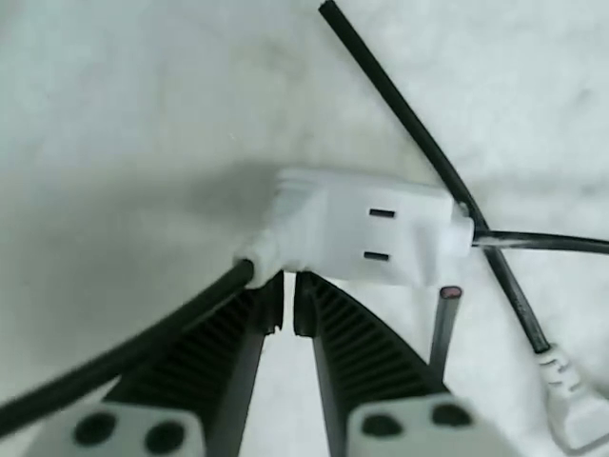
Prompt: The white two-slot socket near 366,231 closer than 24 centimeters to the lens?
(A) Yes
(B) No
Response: (A) Yes

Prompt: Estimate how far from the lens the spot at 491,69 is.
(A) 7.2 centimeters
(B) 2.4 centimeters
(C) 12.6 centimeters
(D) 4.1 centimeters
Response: (C) 12.6 centimeters

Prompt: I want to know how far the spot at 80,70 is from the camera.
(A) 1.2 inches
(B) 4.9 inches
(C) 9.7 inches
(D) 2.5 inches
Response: (B) 4.9 inches

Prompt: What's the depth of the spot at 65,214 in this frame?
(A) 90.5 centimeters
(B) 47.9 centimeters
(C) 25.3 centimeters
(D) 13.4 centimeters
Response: (D) 13.4 centimeters

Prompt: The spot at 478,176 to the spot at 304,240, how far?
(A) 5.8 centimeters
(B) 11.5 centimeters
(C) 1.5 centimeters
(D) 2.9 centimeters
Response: (A) 5.8 centimeters

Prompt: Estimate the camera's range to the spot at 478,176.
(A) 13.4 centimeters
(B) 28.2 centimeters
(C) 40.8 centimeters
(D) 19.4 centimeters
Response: (A) 13.4 centimeters

